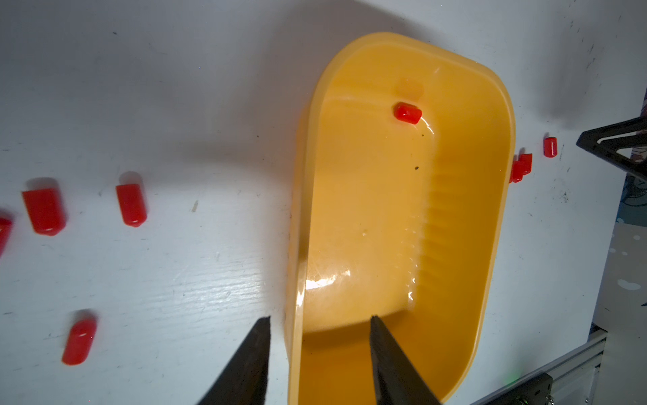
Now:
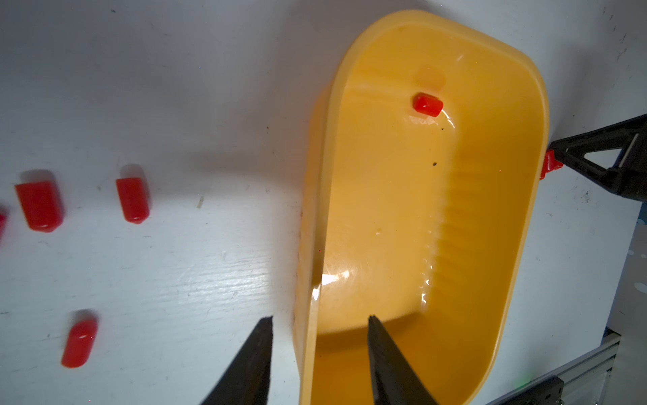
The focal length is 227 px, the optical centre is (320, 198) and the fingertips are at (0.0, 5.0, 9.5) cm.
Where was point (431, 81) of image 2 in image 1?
[410, 91]
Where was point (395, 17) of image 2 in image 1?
[371, 37]
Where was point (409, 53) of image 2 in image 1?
[385, 67]
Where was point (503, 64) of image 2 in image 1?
[471, 77]
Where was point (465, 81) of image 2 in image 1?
[440, 92]
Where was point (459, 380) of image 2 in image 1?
[443, 372]
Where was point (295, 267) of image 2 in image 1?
[286, 267]
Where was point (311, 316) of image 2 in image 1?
[297, 313]
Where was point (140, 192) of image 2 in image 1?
[138, 197]
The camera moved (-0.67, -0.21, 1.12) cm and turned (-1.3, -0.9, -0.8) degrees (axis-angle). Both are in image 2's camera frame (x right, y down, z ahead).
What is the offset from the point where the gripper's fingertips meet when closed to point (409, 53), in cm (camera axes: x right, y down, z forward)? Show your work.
Same point in image 1: (385, 67)
Lens distortion: small
Without the rotation = (385, 67) rotated by (1.3, 0.9, 0.8) degrees = (392, 60)
Parallax in x = 392 - 409 = -17 px
Pixels from centre = 392 - 320 = 72 px
Depth = (focal length × move right - pixels from centre × move ahead) / parallax = (227 × (-0.67) - 72 × 1.12) / (-17) = (-152.09 - 80.64) / (-17) = -232.73 / (-17) = 13.7 cm
Right of the camera ≈ 5.4 cm
Down from the camera ≈ -8.2 cm
From the fingertips = (right, down, depth) - fingertips = (5.4, -8.2, 13.7) - (0.0, 5.0, 9.5) = (5.4, -13.2, 4.2) cm
Is that point where the fingertips would close? no
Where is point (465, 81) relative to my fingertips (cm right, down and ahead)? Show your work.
Same point in image 1: (440, 92)
Lens distortion: small
Without the rotation = (440, 92) rotated by (1.3, 0.9, 0.8) degrees = (447, 86)
Parallax in x = 447 - 465 = -18 px
Pixels from centre = 447 - 320 = 127 px
Depth = (focal length × move right - pixels from centre × move ahead) / parallax = (227 × (-0.67) - 127 × 1.12) / (-18) = (-152.09 - 142.24) / (-18) = -294.33 / (-18) = 16.4 cm
Right of the camera ≈ 10.6 cm
Down from the camera ≈ -7.9 cm
From the fingertips = (right, down, depth) - fingertips = (10.6, -7.9, 16.4) - (0.0, 5.0, 9.5) = (10.6, -12.9, 6.9) cm
Is that point where the fingertips would close? no
